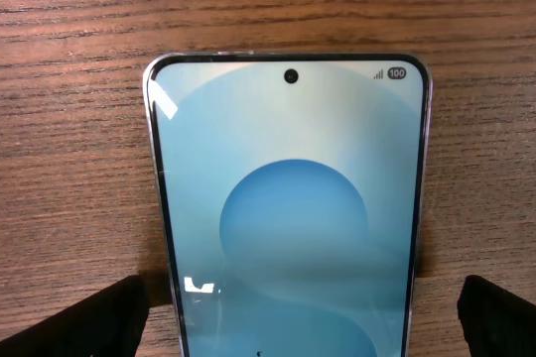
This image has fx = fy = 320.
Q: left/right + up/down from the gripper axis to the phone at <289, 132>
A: Left by 0.3 cm, up by 4.7 cm.
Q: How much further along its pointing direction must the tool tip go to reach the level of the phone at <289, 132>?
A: 0.7 cm.
